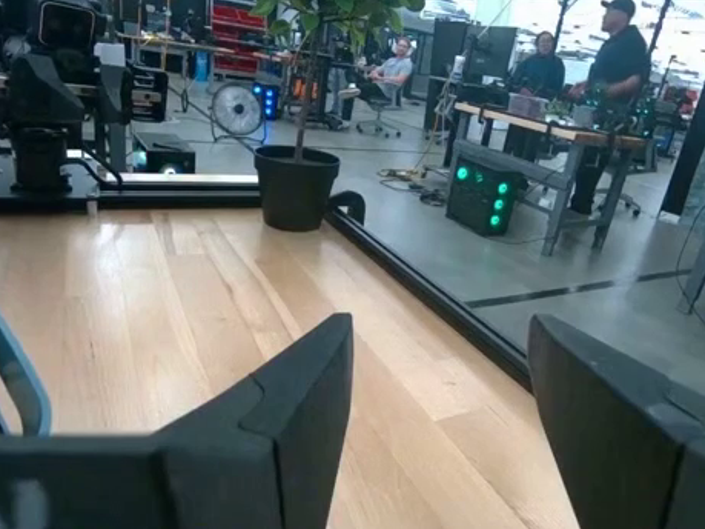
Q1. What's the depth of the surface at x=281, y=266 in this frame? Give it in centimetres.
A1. Roughly 58.6 cm.

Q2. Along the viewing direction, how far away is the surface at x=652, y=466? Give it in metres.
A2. It's about 0.060 m away.

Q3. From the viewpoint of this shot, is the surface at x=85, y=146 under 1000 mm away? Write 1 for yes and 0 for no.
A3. 1

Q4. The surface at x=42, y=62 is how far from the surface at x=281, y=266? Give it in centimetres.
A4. approx 29.6 cm

